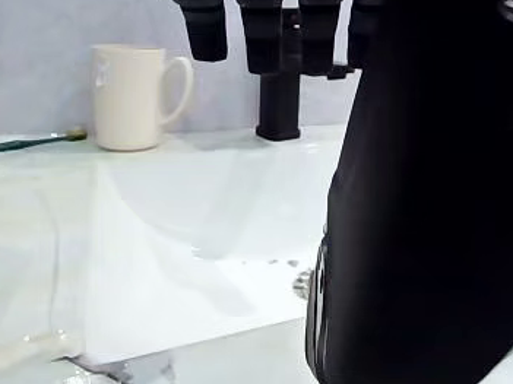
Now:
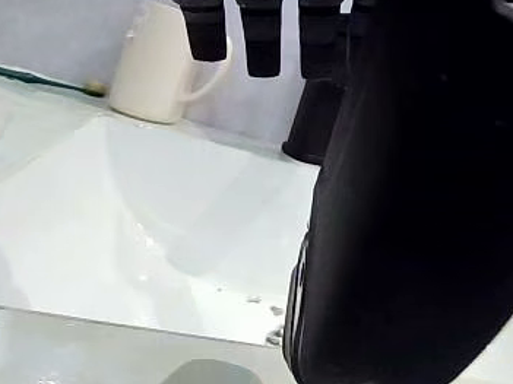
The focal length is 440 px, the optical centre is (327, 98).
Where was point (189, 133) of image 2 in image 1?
[178, 149]
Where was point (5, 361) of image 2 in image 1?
[195, 378]
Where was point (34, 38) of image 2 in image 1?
[5, 104]
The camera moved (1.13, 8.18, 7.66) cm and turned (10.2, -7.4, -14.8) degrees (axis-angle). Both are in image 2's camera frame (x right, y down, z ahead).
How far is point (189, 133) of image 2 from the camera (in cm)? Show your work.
Match in image 1: (178, 149)
Lens distortion: small
Corrected for the turn = (178, 149) rotated by (-10.2, 7.4, 14.8) degrees = (217, 194)
Disparity in y = 194 - 133 = 61 px
Pixels from centre = 194 - 98 = 96 px
Depth = (focal length · move down - pixels from centre · move ahead) / disparity = (440 · 8.18 - 96 · 7.66) / 61 = (3599.2 - 735.36) / 61 = 2863.84 / 61 = 46.9 cm
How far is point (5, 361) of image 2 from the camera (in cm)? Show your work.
Match in image 1: (195, 378)
Lens distortion: small
Corrected for the turn = (195, 378) rotated by (-10.2, 7.4, 14.8) degrees = (159, 444)
Disparity in x = 159 - 5 = 154 px
Pixels from centre = 159 - 327 = -168 px
Depth = (focal length · move right - pixels from centre · move ahead) / disparity = (440 · 1.13 - (-168) · 7.66) / 154 = (497.2 - (-1286.88)) / 154 = 1784.08 / 154 = 11.6 cm
